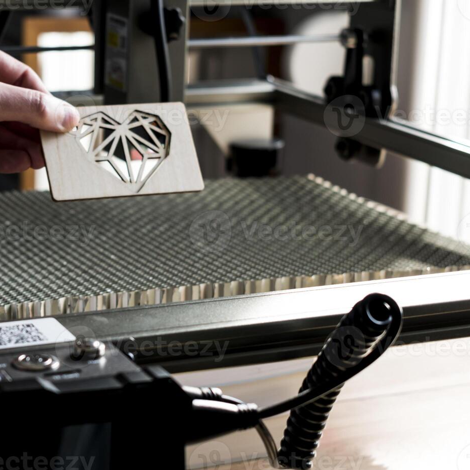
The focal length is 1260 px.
<question>would the black coiled cable near column 331, row 369 be more than 30 millimeters across
Yes or no?</question>
<answer>no</answer>
<question>How long is the laser cut wooden heart near column 123, row 153, measured along its longest visible side? I need it in mm.</question>
<answer>approximately 91 millimeters</answer>
<question>how far is the black coiled cable near column 331, row 369 from the laser cut wooden heart near column 123, row 153 in real life
I need it in mm.</question>
<answer>approximately 220 millimeters</answer>
